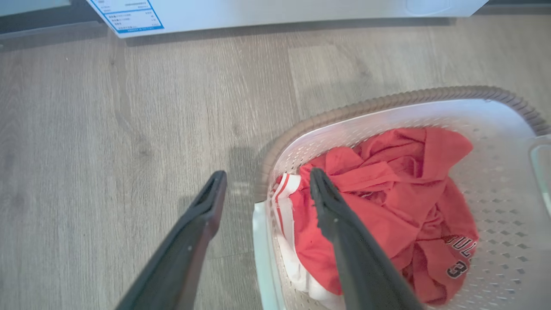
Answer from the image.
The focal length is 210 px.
pixel (359,19) z distance from camera (centimeters):
34
camera-to-pixel (253,128) distance (centimeters):
33
viewer distance to pixel (75,115) (centimeters):
31
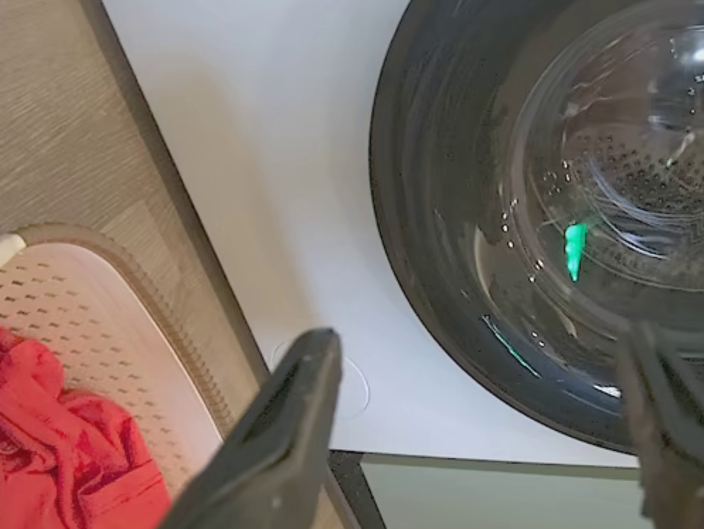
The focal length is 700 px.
pixel (284,56) z distance from camera (centimeters):
55
camera-to-pixel (548,434) distance (centimeters):
66
viewer distance to pixel (462,175) (centimeters):
51
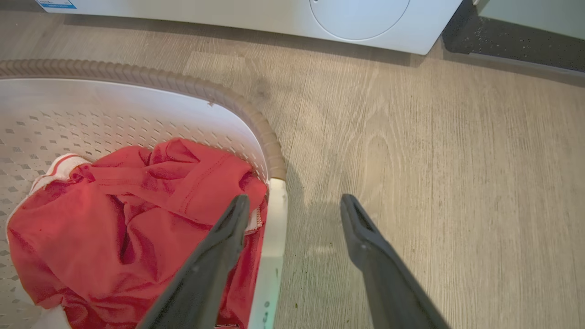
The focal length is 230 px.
the dark strip at (511,40) z distance from camera (centimeters):
27
camera-to-white washer at (274,13) distance (centimeters):
28
viewer distance to pixel (169,249) (centimeters):
19
